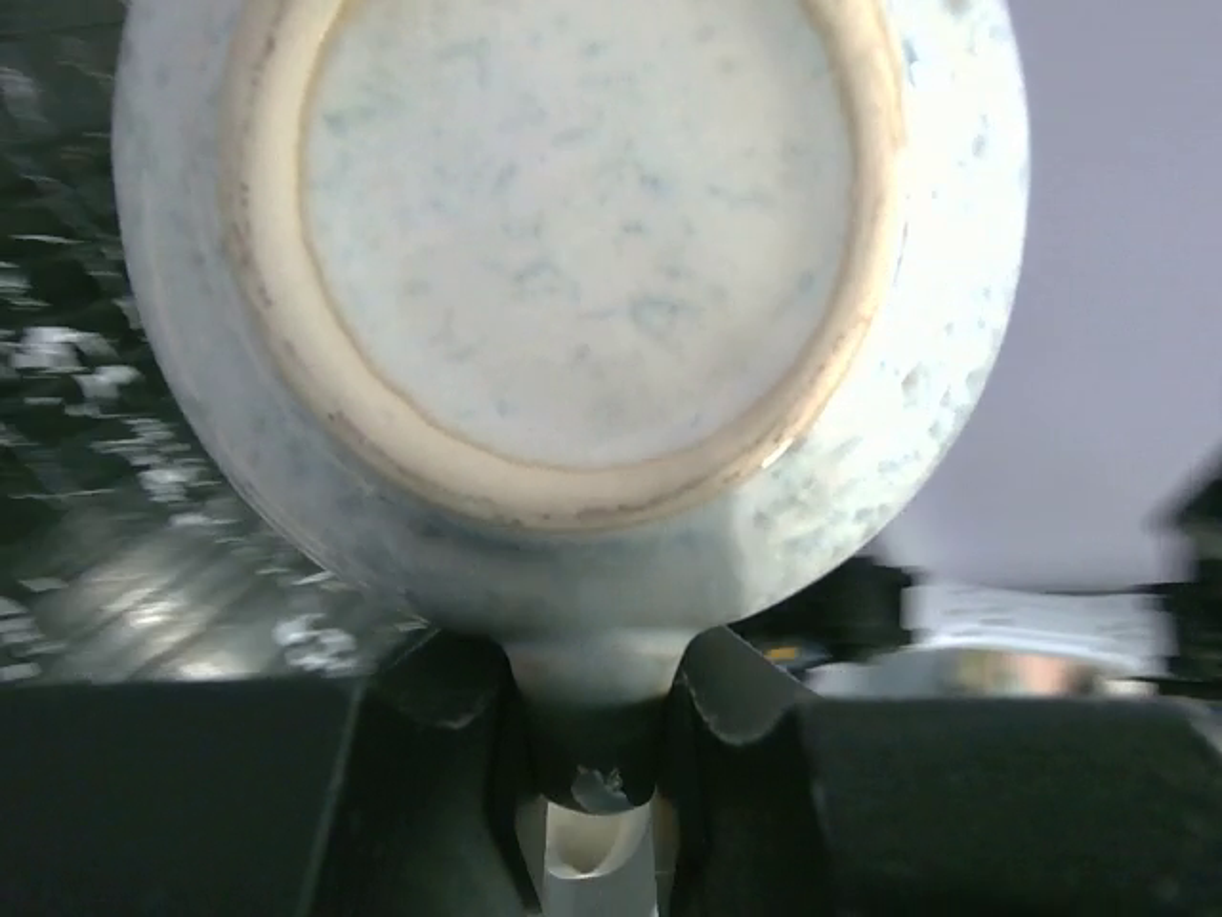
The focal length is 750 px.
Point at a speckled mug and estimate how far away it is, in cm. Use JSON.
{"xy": [579, 316], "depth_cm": 6.5}
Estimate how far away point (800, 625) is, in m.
0.655
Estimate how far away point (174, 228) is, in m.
0.067
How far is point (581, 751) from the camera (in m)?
0.087
